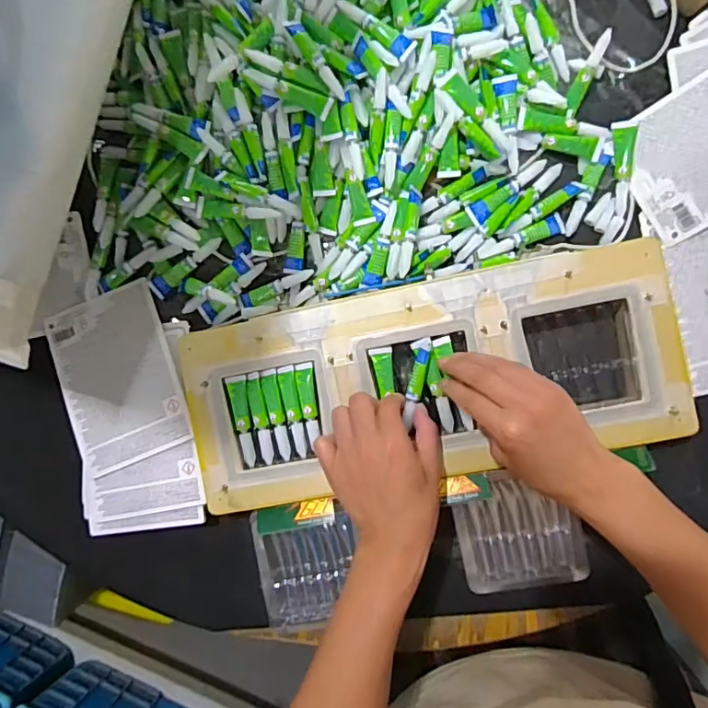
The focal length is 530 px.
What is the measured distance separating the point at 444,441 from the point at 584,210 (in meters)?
0.241

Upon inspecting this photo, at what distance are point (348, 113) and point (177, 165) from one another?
0.169 m

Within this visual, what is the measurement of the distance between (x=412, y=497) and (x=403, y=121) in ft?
1.056

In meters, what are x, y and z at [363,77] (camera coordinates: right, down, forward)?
(0.008, -0.241, 0.465)

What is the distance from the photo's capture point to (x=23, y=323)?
1.329 ft

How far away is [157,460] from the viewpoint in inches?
19.72

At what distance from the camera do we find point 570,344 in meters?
0.459

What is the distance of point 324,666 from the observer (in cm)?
37.3

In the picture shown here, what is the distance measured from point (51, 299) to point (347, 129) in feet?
1.117

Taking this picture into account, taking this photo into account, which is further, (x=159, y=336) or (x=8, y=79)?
(x=159, y=336)

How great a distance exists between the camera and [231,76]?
1.590ft

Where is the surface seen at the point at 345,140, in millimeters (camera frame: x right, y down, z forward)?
(-7, -188, 469)

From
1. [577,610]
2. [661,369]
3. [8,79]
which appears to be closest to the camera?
[8,79]

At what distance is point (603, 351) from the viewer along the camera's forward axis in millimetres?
454

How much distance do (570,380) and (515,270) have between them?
10.6 cm

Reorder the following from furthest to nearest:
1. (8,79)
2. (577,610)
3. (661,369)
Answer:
(577,610)
(661,369)
(8,79)

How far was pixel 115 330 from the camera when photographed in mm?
525

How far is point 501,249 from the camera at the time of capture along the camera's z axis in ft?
1.571

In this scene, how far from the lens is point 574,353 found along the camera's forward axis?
459 mm

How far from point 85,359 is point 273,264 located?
209 mm

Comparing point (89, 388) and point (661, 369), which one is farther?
point (89, 388)

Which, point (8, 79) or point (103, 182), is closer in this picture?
point (8, 79)

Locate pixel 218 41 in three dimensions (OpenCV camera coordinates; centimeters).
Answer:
(-12.3, -28.3, 48.1)
